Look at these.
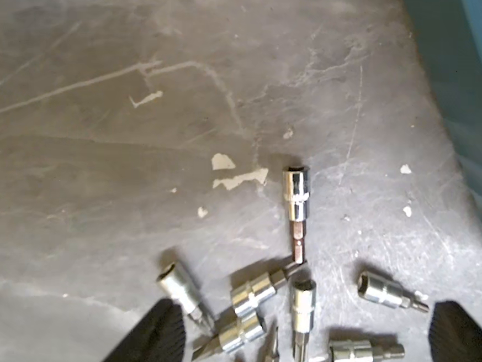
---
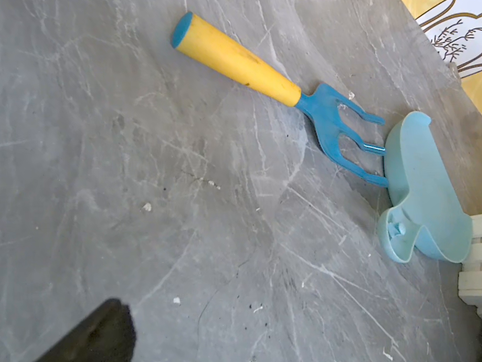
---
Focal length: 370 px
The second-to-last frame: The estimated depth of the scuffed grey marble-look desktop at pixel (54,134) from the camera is 16.3cm.
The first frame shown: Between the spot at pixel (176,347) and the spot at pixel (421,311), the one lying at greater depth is the spot at pixel (421,311).
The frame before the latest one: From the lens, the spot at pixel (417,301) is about 16.9cm away.
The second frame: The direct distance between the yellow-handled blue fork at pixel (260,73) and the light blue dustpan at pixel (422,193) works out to 22.9cm.
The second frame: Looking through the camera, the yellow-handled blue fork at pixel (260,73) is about 26.1cm away.
